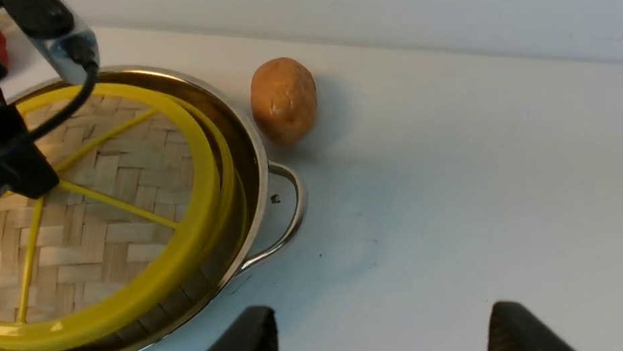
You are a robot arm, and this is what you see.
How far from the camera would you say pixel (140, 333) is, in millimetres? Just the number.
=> 441
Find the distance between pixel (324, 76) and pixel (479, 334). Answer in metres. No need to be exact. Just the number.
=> 0.31
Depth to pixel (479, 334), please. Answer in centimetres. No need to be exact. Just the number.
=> 47
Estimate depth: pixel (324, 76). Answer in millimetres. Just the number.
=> 634
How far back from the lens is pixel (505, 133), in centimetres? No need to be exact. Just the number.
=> 57
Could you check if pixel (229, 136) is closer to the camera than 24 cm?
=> No
